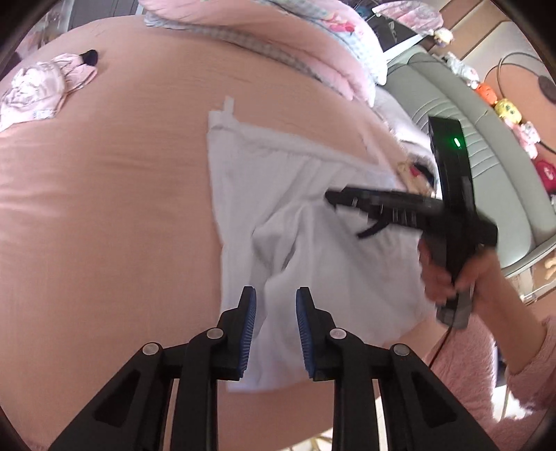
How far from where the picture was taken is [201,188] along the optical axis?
0.176 m

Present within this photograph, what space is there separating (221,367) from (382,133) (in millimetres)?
732

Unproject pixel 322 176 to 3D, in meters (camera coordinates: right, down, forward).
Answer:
(0.062, -0.077, 0.266)

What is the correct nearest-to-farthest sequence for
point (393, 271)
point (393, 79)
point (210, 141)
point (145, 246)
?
point (145, 246) → point (210, 141) → point (393, 271) → point (393, 79)

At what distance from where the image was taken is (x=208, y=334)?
0.243 ft

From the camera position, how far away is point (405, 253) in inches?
11.26

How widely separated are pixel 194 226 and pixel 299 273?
9.5 centimetres

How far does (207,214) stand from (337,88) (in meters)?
0.706

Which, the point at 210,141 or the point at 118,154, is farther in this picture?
the point at 210,141

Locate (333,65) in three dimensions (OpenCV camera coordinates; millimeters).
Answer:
(190, -562, 514)

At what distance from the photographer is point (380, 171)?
38.5cm

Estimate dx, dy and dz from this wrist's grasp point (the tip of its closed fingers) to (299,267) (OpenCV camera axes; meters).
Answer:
(0.021, -0.007, 0.053)

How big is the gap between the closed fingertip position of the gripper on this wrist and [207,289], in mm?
49

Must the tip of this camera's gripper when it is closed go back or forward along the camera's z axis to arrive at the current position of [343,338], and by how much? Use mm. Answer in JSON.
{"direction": "back", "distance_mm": 59}

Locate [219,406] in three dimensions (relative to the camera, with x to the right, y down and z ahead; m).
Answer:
(-0.038, 0.115, 0.106)

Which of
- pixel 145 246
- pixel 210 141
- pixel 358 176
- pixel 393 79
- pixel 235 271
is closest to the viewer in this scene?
pixel 145 246

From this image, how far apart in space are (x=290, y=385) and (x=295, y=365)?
0.018m

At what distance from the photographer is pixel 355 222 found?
0.829 ft

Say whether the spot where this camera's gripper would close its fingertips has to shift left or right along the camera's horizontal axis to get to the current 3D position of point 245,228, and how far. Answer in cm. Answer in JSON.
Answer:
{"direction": "left", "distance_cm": 2.5}

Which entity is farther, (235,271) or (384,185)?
(384,185)

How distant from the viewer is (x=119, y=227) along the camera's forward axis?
127 millimetres

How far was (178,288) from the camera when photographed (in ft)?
0.433

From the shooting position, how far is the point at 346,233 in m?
0.236

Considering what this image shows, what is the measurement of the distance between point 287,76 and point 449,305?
22.22 inches

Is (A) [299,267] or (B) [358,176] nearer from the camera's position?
(A) [299,267]

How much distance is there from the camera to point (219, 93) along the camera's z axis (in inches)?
10.19

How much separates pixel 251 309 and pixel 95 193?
154 mm
